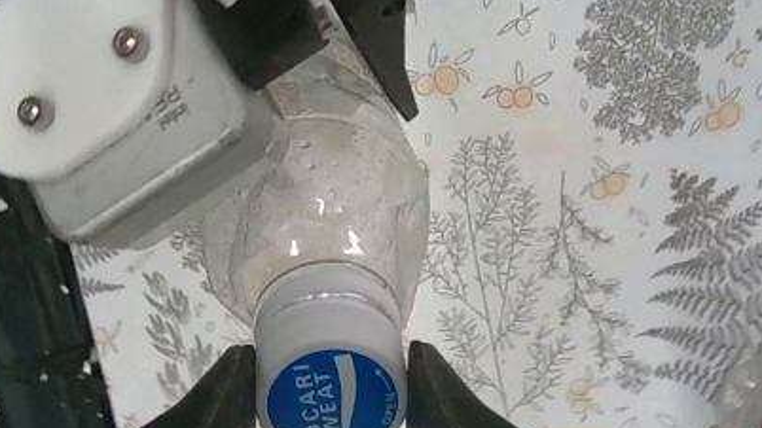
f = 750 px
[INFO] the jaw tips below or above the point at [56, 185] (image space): below
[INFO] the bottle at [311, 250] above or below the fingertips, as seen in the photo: above
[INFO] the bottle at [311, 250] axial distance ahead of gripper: 3.1 centimeters
